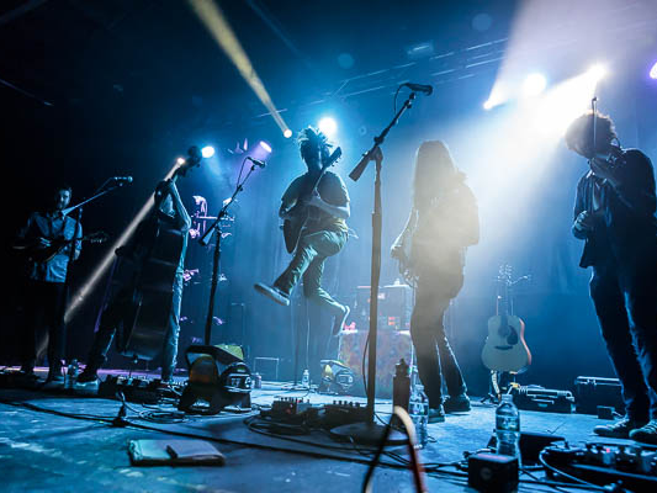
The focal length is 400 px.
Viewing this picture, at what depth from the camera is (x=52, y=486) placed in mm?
1299

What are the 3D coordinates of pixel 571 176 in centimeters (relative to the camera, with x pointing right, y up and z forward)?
(428, 123, 717)

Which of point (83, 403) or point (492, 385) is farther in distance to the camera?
point (492, 385)

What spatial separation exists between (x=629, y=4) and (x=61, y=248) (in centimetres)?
891

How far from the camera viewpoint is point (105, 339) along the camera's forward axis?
410cm

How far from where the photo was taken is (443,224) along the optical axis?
11.9 ft

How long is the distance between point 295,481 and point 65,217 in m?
5.77

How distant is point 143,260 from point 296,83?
6.05 m

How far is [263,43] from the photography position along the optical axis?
299 inches

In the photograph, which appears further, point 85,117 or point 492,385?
point 85,117

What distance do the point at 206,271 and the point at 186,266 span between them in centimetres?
64

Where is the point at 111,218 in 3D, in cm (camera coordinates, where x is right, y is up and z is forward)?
(-490, 63, 883)

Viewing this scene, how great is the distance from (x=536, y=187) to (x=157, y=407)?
715cm

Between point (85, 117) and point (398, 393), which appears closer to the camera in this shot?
point (398, 393)

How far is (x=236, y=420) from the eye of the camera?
291 centimetres

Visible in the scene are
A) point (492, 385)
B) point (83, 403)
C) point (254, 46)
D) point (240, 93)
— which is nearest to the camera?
point (83, 403)

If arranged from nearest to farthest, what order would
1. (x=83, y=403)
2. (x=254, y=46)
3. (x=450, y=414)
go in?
(x=83, y=403), (x=450, y=414), (x=254, y=46)

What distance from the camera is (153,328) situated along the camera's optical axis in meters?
4.09

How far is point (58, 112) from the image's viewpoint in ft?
26.5

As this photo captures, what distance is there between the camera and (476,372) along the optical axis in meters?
7.02

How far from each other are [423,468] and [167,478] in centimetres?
112

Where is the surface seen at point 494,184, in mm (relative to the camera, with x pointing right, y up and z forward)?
(3288, 1234, 7996)

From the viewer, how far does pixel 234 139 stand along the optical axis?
10.1 meters
